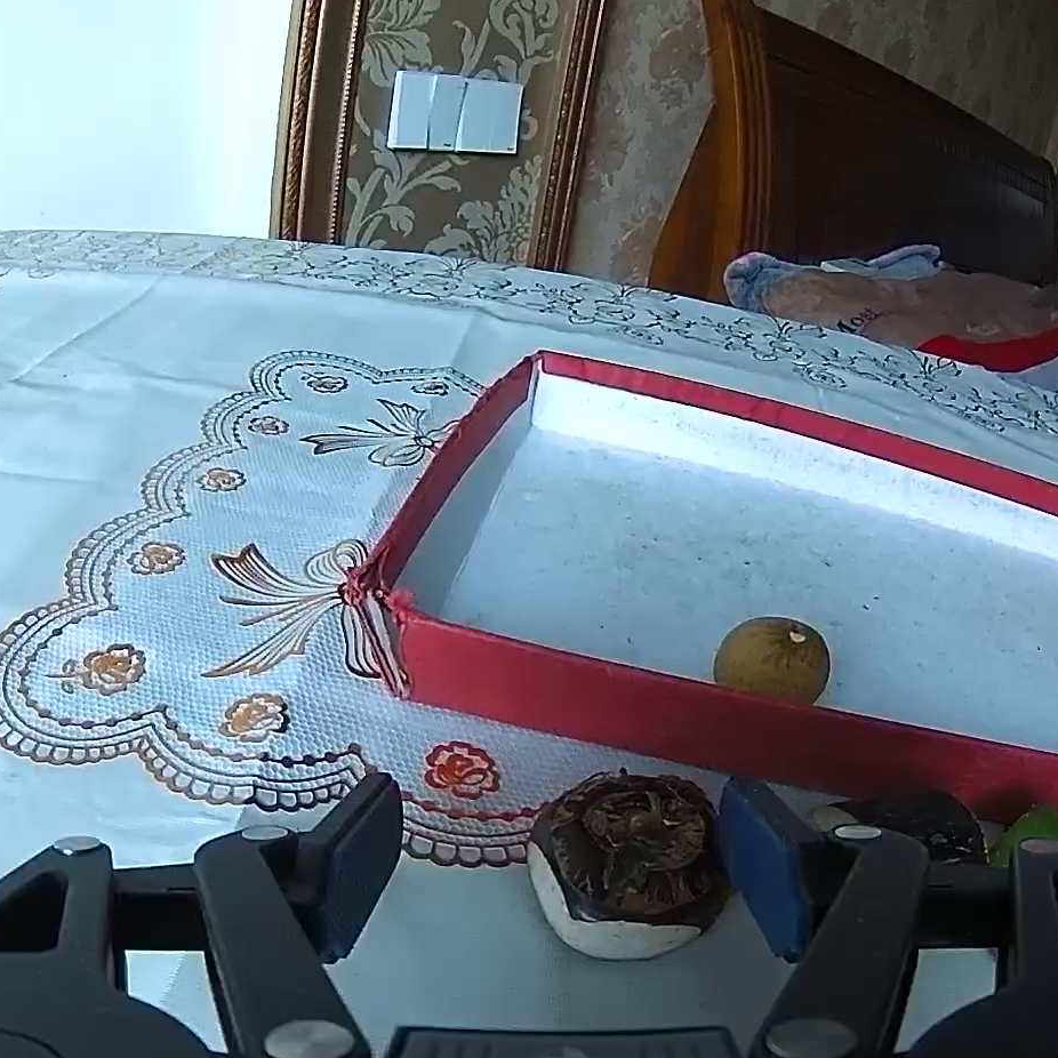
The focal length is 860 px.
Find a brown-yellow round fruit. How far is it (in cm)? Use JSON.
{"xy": [771, 657], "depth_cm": 21.8}
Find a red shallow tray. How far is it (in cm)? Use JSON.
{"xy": [682, 720], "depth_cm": 20.0}
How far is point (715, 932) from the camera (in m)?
0.173
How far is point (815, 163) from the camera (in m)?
1.232
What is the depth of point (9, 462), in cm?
27.8
